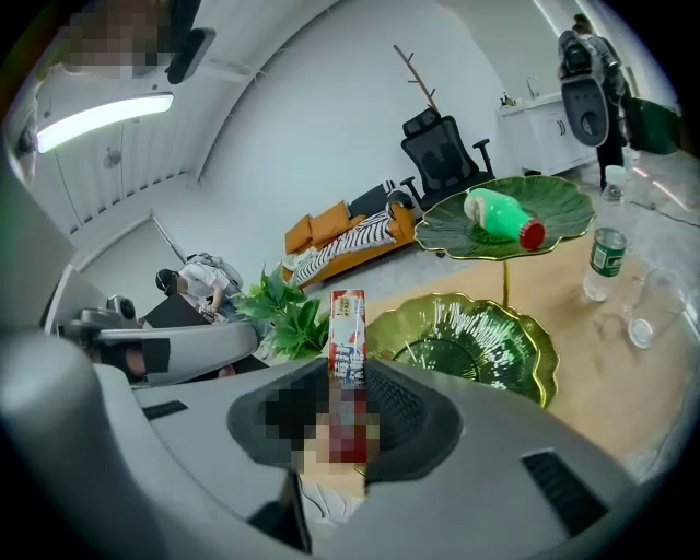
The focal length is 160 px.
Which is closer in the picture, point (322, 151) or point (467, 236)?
point (467, 236)

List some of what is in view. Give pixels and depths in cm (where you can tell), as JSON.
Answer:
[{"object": "green bottle", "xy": [499, 212]}, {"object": "slim red-and-white packet", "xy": [347, 328], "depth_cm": 11.6}, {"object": "thin gold stem", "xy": [505, 287]}, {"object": "water bottle", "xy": [603, 264]}]

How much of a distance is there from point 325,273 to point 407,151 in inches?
59.44

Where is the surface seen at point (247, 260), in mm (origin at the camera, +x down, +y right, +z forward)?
(-299, -1781, 2640)

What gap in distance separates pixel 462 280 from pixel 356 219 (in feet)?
5.232

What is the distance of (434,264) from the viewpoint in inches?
47.35

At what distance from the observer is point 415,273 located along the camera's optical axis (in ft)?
4.164

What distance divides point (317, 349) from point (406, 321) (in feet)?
0.807

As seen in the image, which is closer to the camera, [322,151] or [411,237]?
[411,237]

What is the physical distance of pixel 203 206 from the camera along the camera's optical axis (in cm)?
214.8

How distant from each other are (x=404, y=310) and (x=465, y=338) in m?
0.082

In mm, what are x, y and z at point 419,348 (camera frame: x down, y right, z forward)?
(85, 85, 179)

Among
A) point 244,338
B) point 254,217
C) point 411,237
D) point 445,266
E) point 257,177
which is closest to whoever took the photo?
point 244,338

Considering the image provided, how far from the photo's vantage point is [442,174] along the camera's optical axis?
3.801 feet

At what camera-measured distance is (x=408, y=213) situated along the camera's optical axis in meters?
1.262

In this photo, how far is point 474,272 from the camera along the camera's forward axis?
0.382 metres

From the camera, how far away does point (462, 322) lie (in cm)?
15.8

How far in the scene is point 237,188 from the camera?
6.958 feet
